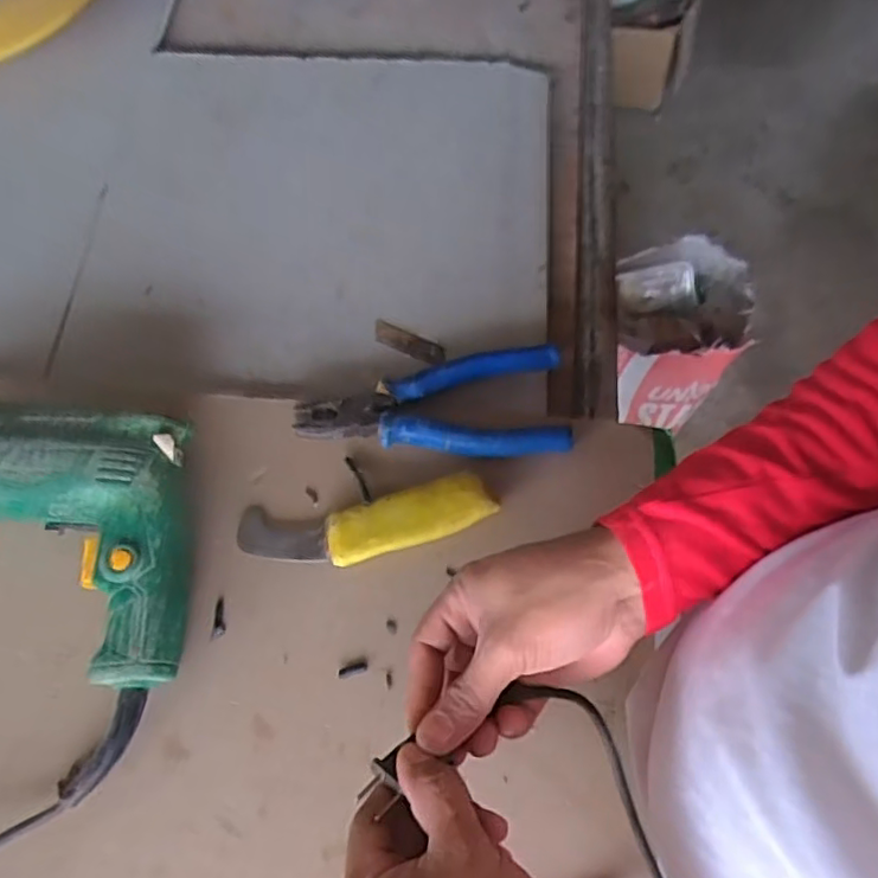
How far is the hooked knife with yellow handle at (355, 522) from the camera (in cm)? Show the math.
Opposite edges: (238, 545), (500, 504)
Physical size across the line of sight: about 17.2 cm
Apparent size = sqrt((500 - 238)^2 + (545 - 504)^2) = 265 px
Focal length: about 720 px
Depth = focal length * physical size / apparent size = 720 * 17.2 / 265 = 46.7 cm
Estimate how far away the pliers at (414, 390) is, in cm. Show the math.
Opposite edges: (294, 411), (572, 441)
Physical size across the line of sight: about 19.4 cm
Apparent size = sqrt((572 - 294)^2 + (441 - 411)^2) = 280 px
Depth = focal length * physical size / apparent size = 720 * 19.4 / 280 = 49.9 cm
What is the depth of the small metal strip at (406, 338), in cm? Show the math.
Opposite edges: (375, 329), (445, 359)
Physical size across the line of sight: about 5.8 cm
Apparent size = sqrt((445 - 375)^2 + (359 - 329)^2) = 76 px
Depth = focal length * physical size / apparent size = 720 * 5.8 / 76 = 54.9 cm
